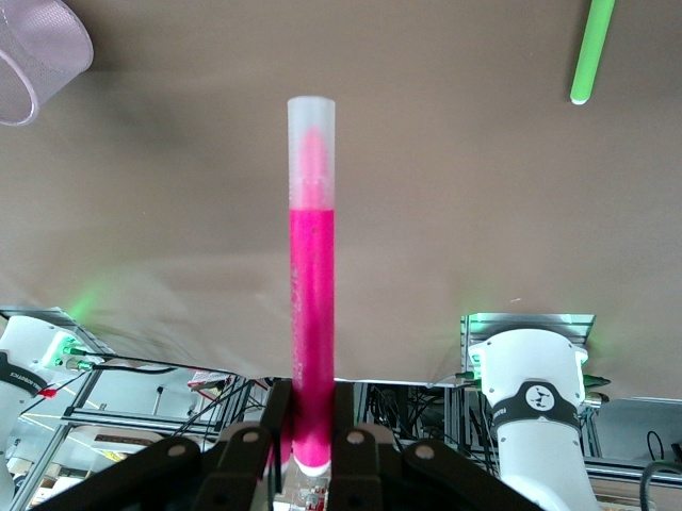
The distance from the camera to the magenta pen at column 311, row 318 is 14 cm.
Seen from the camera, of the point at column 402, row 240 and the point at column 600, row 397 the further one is the point at column 600, row 397.
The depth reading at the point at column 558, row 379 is 60 cm.
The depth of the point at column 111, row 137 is 49 cm.
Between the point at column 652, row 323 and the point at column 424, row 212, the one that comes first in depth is the point at column 424, row 212.
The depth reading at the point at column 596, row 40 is 33 cm.
